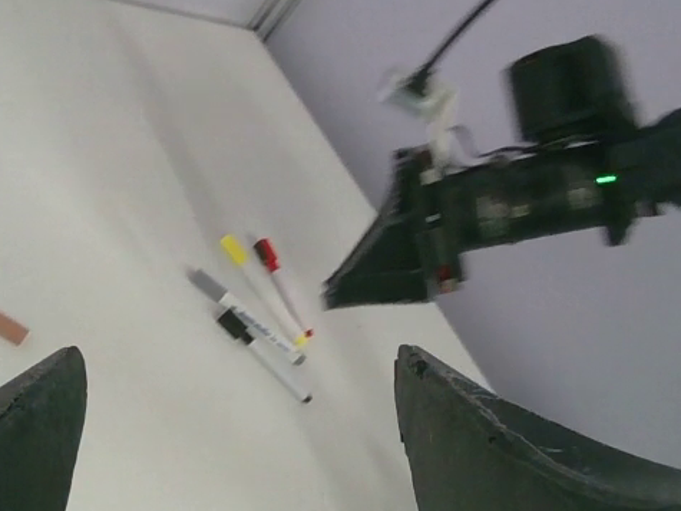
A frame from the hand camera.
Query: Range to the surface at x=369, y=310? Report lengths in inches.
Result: approx. 26.4 inches
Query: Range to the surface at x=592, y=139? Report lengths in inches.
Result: approx. 15.8 inches
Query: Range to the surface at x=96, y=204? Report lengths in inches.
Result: approx. 19.2 inches
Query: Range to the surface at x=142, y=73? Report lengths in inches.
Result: approx. 25.3 inches
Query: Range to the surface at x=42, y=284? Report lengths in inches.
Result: approx. 16.1 inches
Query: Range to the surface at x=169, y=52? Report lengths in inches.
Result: approx. 27.7 inches
